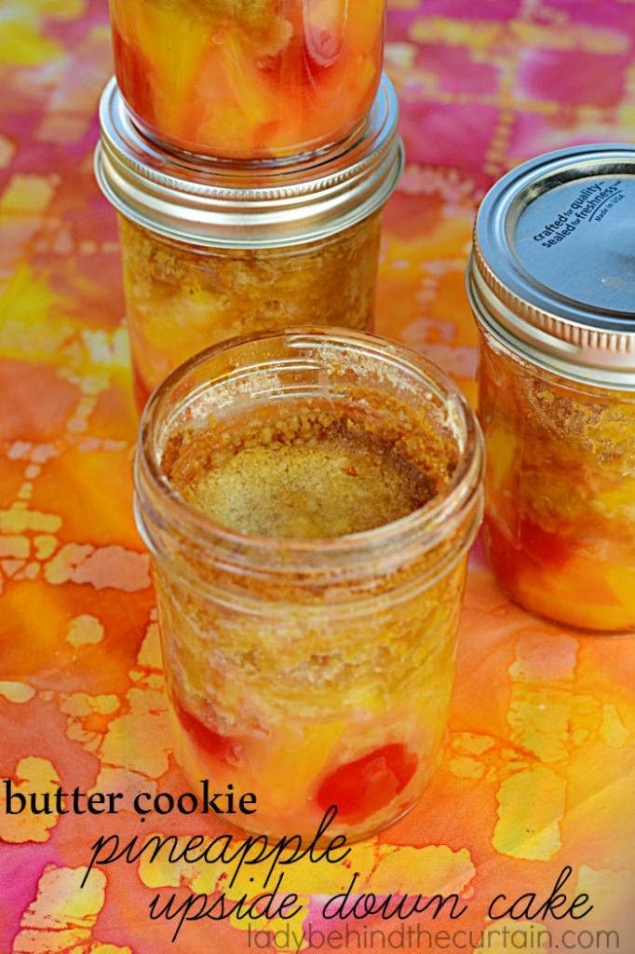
**Question:** How wide is the jar with silver lid at (244, 235), for grasping purposes? Report lengths in cm. Digits only.
**Answer:** 7.0

**Question:** Is it the jar with silver lid at (244, 235) or the glass jar rim at (327, 545) that's farther from the camera?
**Answer:** jar with silver lid

**Question:** Tell me the distance between the jar with silver lid at (244, 235) and the glass jar rim at (327, 545). Report lengths in cm. Digits only.
**Answer:** 10.3

**Question:** how long is the thing, the metal jar lid at (247, 184)
Report lengths in cm. Digits only.
**Answer:** 7.0

**Question:** Find the distance between the metal jar lid at (247, 184) and the camera. Report lengths in cm. Digits only.
**Answer:** 43.0

